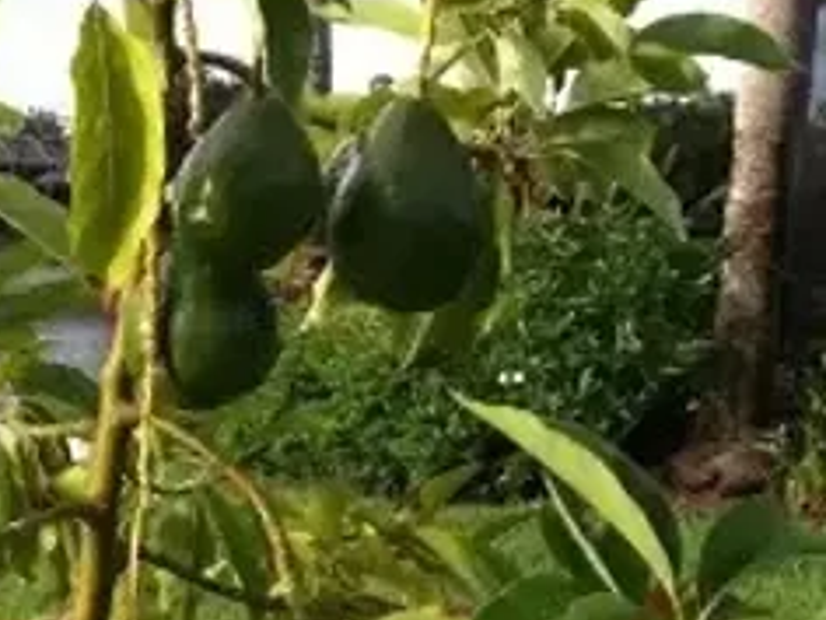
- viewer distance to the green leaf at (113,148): 2.14 metres
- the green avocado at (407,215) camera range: 2.15 metres
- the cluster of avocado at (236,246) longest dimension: 0.19 metres
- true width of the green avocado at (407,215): 0.09 metres
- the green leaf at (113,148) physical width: 0.05 metres
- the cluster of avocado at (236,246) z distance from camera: 2.13 metres
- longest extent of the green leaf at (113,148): 0.16 metres
